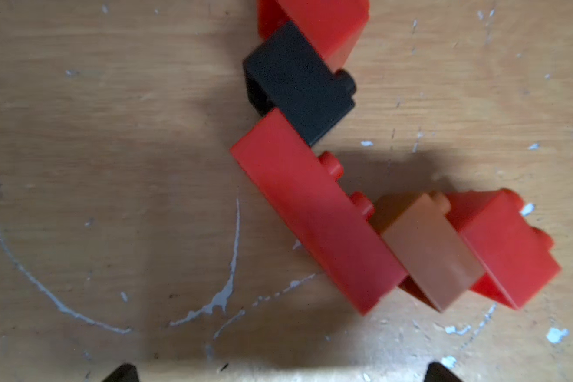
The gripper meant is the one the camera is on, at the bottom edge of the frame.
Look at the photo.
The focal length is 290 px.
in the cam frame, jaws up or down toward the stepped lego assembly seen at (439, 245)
up
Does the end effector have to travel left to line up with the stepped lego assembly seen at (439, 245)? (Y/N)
N
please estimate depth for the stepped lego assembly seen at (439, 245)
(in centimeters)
9 cm
